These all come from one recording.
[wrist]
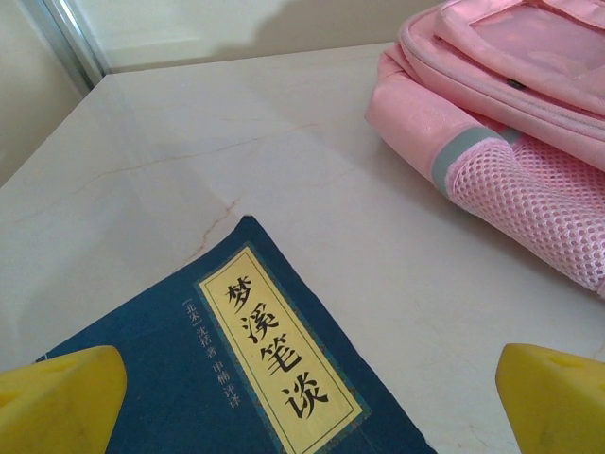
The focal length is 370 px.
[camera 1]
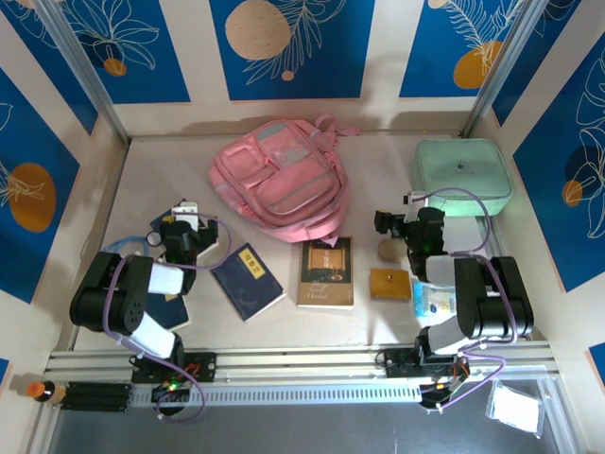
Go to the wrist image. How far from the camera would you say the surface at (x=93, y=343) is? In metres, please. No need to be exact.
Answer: 0.18
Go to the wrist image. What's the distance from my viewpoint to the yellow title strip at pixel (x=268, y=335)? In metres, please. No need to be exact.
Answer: 0.16
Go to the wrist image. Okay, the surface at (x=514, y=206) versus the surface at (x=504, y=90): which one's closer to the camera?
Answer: surface at (x=514, y=206)
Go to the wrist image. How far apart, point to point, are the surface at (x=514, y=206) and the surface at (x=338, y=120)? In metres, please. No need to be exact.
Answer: 0.16
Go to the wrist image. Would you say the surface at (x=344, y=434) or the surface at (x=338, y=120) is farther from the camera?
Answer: surface at (x=338, y=120)
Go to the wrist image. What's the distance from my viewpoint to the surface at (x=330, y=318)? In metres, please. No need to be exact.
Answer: 0.15
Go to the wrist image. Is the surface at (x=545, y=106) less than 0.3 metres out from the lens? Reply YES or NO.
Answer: YES
